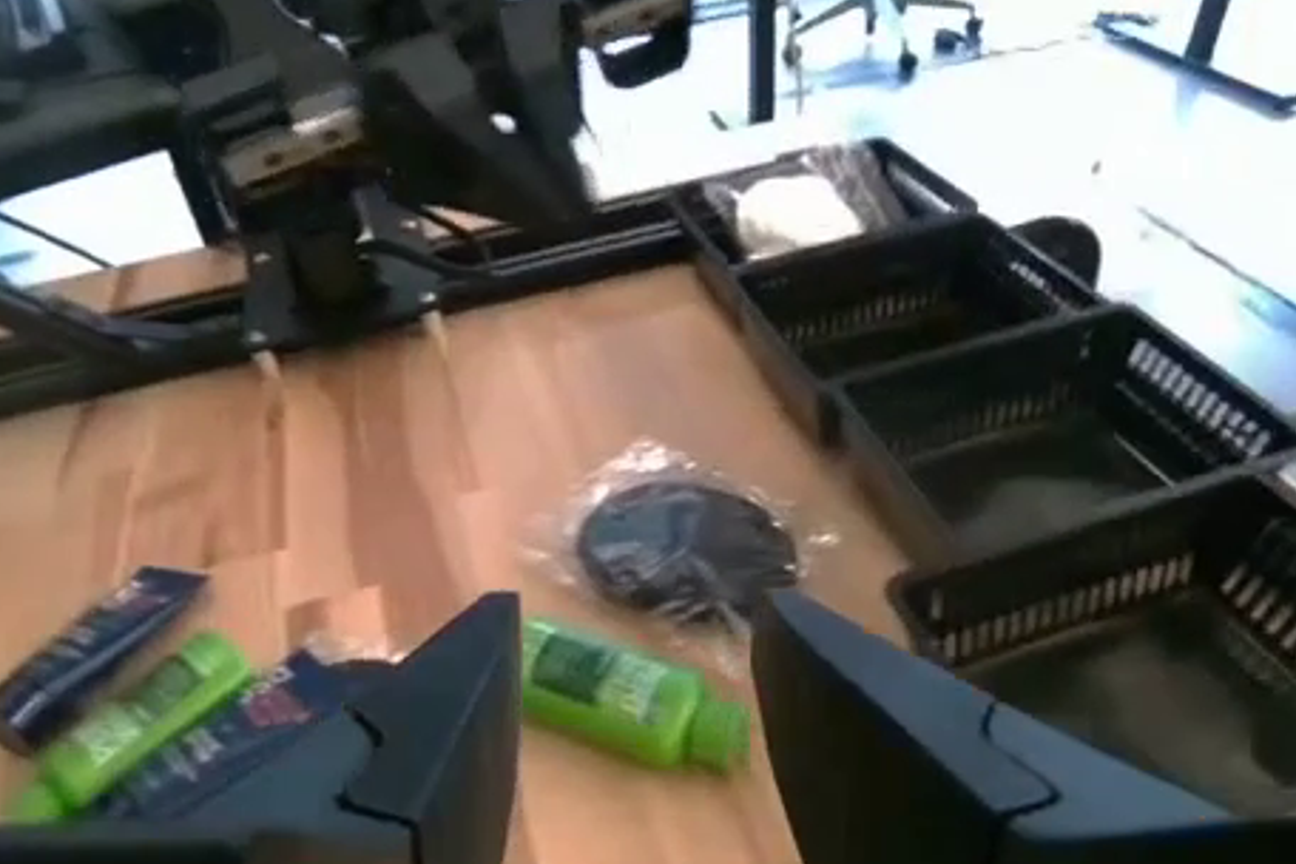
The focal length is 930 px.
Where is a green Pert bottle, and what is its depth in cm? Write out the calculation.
Position in the image: (612, 694)
Opposite edges: (614, 751), (647, 658)
Span in the image = sqrt((647 - 614)^2 + (751 - 658)^2) = 99 px
Actual span ≈ 3.6 cm
Distance from the camera = focal length * actual span / span in the image = 930 * 3.6 / 99 = 33.8 cm
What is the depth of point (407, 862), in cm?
5.7
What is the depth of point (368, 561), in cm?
44.1
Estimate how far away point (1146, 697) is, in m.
0.340
